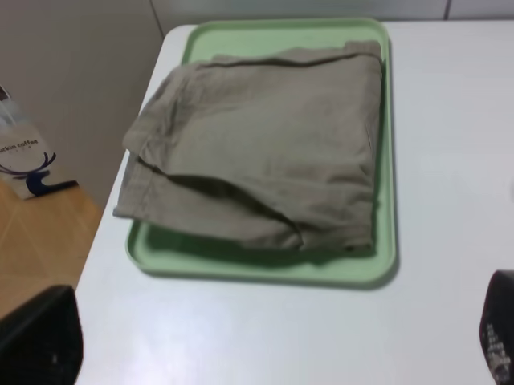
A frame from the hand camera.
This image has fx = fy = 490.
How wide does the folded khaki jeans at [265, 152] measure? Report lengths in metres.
I'd say 0.260 metres.
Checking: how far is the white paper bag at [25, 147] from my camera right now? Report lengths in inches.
About 52.1 inches from the camera.
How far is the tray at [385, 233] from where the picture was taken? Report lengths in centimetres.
Roughly 46.5 centimetres from the viewpoint.
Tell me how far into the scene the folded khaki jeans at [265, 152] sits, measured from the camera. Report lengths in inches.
Maybe 19.1 inches.
